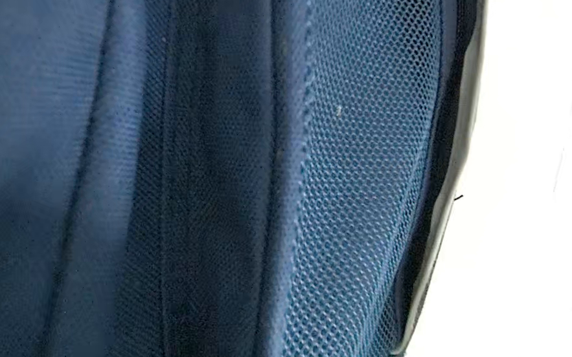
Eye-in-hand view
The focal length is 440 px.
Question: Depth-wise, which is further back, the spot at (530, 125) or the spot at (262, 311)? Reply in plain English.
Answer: The spot at (530, 125) is more distant.

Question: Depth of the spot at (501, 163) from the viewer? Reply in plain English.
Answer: Close to 24.3 inches.

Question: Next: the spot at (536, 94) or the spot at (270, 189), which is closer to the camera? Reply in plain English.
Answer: The spot at (270, 189) is closest.

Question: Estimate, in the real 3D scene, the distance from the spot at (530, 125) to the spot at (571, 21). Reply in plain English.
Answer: roughly 4.9 inches

